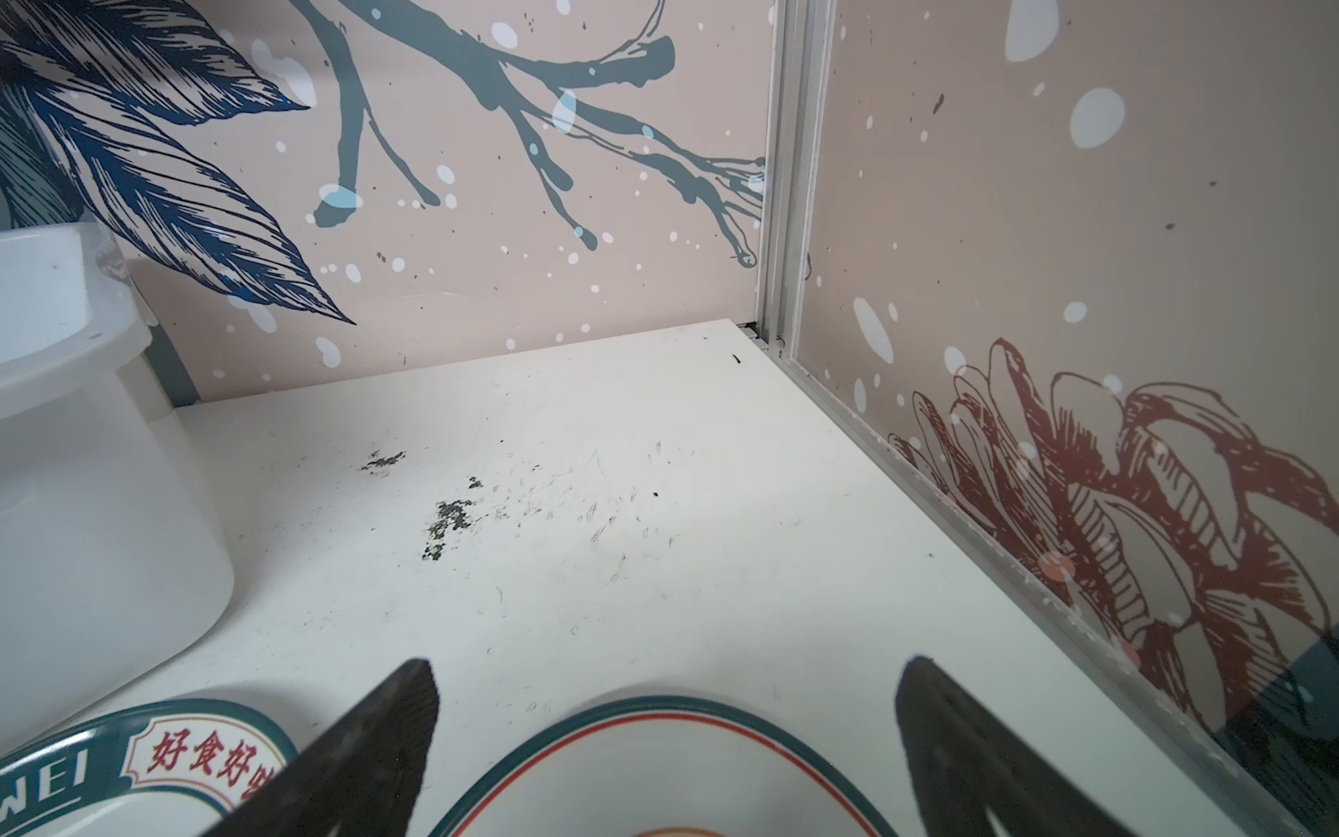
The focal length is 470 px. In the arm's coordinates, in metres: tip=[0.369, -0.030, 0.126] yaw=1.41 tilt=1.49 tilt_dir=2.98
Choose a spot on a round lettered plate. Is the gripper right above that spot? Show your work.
Round lettered plate: at (150, 771)
Going straight down, the gripper lands: below the image
Error right in the image ≈ -0.199 m
Error up in the image ≈ 0.036 m
Image right, in the arm's axes = (cos(yaw), sin(yaw)) = (cos(1.41), sin(1.41)) = (0.160, 0.987)
Image up, in the arm's axes = (-sin(yaw), cos(yaw)) = (-0.987, 0.160)
Move = error right × image right + error up × image up = -0.199 × (0.160, 0.987) + 0.036 × (-0.987, 0.160) = (-0.067, -0.191) m
New position = tip + move = (0.369, -0.030) + (-0.067, -0.191) = (0.302, -0.221) m
Length of the move = √((-0.067)² + (-0.191)²) = 0.202 m
Lined up (within 0.02 m)? 0.202 ≥ 0.02, so no
